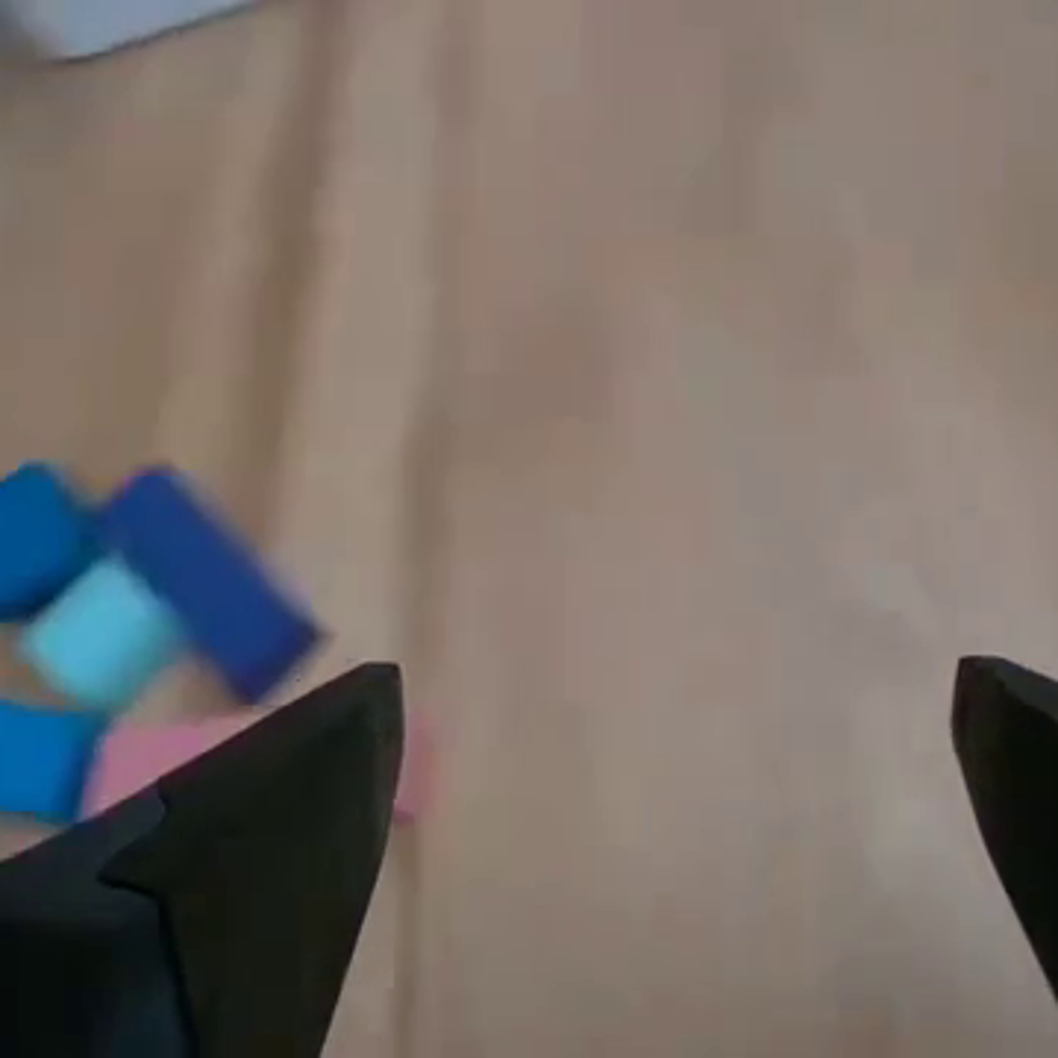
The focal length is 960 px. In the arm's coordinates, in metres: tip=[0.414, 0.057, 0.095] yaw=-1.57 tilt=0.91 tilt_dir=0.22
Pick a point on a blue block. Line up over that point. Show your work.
Blue block: pixel (245, 621)
Spot straight below the gripper: (778, 859)
Gap right in the image ~ -0.118 m
Gap up in the image ~ 0.056 m
Image right, in the arm's axes = (cos(yaw), sin(yaw)) = (cos(-1.57), sin(-1.57)) = (0.001, -1.000)
Image up, in the arm's axes = (-sin(yaw), cos(yaw)) = (1.000, 0.001)
Move = gap right * image right + gap up * image up = -0.118 * (0.001, -1.000) + 0.056 * (1.000, 0.001) = (0.056, 0.118) m
New position = tip + move = (0.414, 0.057) + (0.056, 0.118) = (0.470, 0.175) m
Distance to move = sqrt(0.056**2 + 0.118**2) = 0.131 m
Lined up before the move (within 0.02 m)? 0.131 >= 0.02, so no
